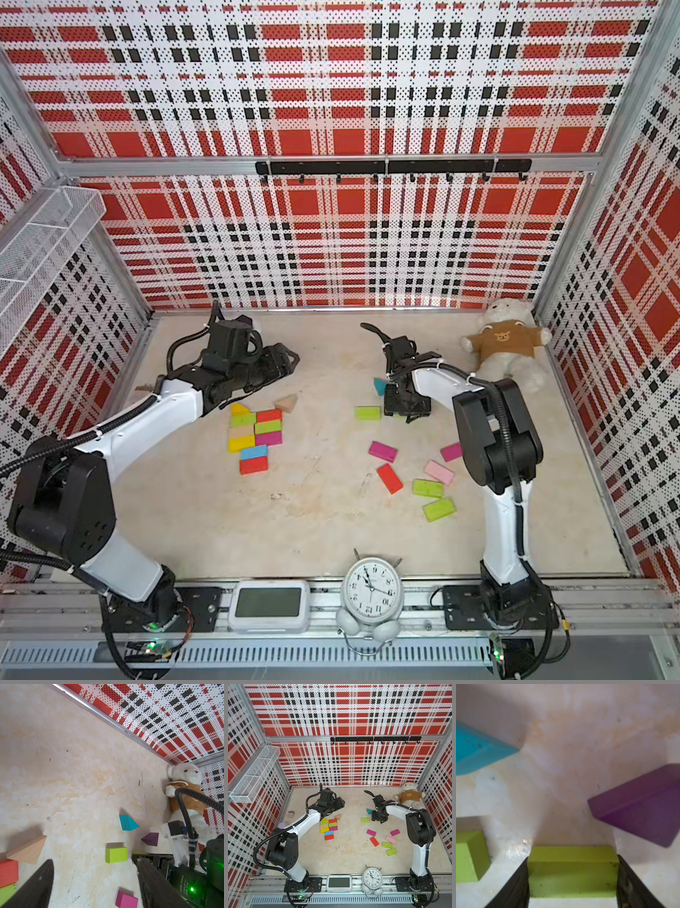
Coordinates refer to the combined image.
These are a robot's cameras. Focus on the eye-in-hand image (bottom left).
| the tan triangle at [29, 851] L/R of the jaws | left |
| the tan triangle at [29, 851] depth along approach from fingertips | 7 centimetres |
